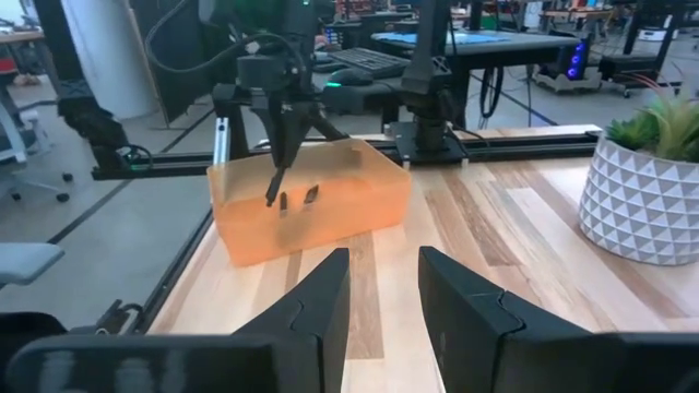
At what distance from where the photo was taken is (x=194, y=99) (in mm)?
4054

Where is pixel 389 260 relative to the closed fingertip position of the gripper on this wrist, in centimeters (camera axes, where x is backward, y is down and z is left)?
(-31.4, 5.6, -3.6)

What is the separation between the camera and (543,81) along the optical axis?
168.44 inches

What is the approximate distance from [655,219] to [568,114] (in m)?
3.518

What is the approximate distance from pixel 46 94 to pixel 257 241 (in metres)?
4.239

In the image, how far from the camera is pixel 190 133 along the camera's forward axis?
11.357 feet

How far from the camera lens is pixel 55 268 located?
6.047 feet

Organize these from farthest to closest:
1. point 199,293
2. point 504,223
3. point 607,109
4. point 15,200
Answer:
point 607,109 > point 15,200 > point 504,223 > point 199,293

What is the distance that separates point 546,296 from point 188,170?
0.605m

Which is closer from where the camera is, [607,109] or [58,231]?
[58,231]

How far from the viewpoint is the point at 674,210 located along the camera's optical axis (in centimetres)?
35.8

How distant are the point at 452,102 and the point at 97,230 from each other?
2322 millimetres

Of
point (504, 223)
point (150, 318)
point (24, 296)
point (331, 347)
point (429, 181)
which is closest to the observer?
point (331, 347)

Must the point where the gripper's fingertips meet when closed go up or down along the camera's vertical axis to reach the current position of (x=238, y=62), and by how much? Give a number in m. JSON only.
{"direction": "up", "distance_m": 0.166}

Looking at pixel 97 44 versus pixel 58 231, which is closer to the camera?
pixel 58 231

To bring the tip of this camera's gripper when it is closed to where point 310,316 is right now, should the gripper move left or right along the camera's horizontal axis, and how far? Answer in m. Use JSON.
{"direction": "left", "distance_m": 0.018}

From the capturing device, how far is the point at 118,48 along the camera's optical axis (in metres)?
3.500

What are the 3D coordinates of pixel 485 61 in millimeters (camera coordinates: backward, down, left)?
(-995, -386, -380)

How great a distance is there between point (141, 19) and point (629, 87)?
16.698 ft

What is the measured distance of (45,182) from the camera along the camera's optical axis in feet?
9.039

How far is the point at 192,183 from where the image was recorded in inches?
104.71

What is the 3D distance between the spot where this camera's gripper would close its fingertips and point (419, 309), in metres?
0.269

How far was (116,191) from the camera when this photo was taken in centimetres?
258.1

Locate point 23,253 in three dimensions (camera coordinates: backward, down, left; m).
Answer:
(-0.670, 0.106, 0.625)

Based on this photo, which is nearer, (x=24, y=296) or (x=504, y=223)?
(x=504, y=223)

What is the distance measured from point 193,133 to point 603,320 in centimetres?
367.2

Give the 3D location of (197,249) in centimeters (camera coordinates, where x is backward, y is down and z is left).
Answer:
(-45.9, 6.7, 20.0)
